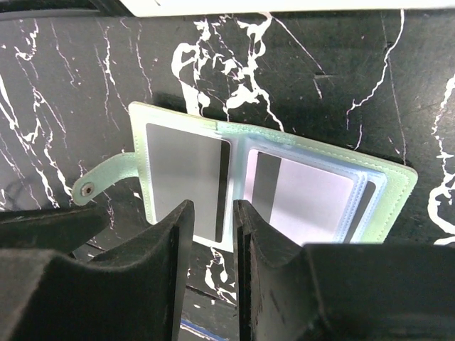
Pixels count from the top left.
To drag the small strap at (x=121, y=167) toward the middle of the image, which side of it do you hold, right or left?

right

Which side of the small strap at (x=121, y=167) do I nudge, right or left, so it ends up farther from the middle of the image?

right

